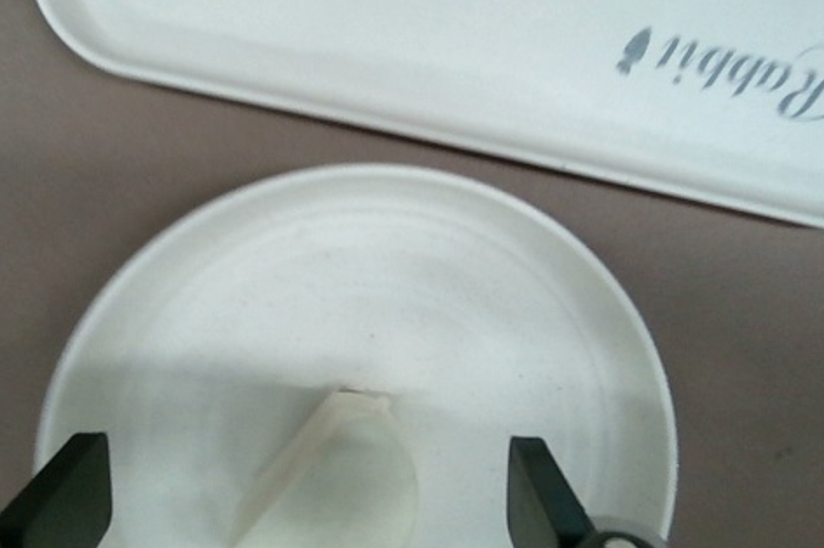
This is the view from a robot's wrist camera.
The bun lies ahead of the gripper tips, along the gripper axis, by 1.6 in.
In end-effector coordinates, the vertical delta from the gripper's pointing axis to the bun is 1.2 in down.
